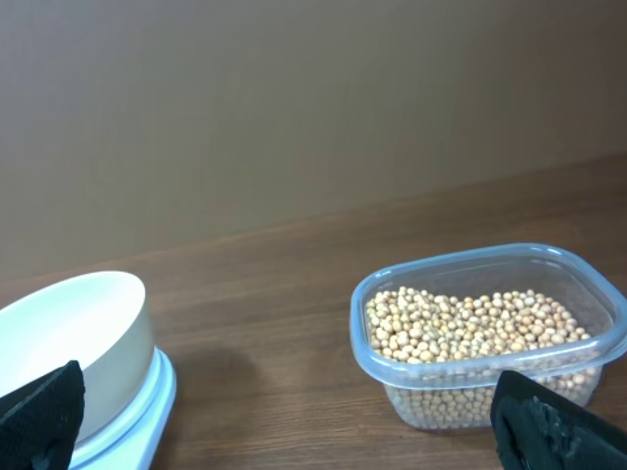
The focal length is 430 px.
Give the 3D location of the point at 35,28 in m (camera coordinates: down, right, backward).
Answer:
(-0.264, -0.354, -0.514)

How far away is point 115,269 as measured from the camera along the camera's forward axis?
0.632 meters

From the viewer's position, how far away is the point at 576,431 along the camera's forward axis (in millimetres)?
71

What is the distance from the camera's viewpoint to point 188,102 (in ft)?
1.830

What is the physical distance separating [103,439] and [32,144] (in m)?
0.480

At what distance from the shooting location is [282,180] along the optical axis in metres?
0.609

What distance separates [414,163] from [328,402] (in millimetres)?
379

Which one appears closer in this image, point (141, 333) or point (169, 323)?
point (141, 333)

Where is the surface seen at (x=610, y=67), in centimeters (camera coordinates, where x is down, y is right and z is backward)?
(-20.8, 36.7, -54.1)

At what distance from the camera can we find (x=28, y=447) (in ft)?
0.238

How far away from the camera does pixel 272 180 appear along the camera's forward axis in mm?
609

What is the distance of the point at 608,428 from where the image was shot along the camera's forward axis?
0.070 m

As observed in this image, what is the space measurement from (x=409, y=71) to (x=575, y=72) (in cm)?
20.6

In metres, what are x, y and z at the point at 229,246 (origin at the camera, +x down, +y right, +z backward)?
(0.016, -0.124, -0.616)

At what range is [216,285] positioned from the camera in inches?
20.54

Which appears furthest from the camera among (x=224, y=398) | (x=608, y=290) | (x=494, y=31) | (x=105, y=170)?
(x=105, y=170)

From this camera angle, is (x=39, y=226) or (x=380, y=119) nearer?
(x=380, y=119)

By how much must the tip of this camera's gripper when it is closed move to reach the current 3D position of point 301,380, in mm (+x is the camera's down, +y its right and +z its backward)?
(86, -5, -255)

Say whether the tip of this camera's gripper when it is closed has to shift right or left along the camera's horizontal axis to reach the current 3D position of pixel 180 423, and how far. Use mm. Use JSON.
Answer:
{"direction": "left", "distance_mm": 102}

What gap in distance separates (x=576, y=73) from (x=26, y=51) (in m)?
0.704

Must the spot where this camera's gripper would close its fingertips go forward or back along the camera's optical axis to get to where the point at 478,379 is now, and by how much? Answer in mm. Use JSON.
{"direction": "forward", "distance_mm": 137}

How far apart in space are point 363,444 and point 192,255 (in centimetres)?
40.8

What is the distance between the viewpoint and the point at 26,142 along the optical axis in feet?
1.912

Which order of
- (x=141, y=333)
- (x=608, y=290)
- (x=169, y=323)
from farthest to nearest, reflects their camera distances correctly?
(x=169, y=323)
(x=141, y=333)
(x=608, y=290)

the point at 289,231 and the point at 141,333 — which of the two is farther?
the point at 289,231

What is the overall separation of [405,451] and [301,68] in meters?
0.447

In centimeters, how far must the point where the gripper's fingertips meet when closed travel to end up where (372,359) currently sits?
16.6
